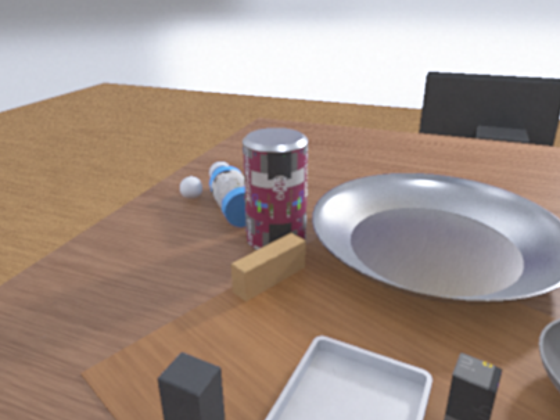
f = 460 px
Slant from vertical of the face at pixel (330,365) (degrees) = 90
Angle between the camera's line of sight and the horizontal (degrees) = 27
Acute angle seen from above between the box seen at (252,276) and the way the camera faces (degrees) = 47
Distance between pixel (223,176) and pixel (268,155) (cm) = 15.0
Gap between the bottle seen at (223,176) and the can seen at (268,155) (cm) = 1.2
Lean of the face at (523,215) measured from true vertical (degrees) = 53
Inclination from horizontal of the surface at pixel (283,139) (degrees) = 1
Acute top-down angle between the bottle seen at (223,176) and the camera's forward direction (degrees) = 19
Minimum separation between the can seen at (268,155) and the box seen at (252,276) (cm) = 0.9
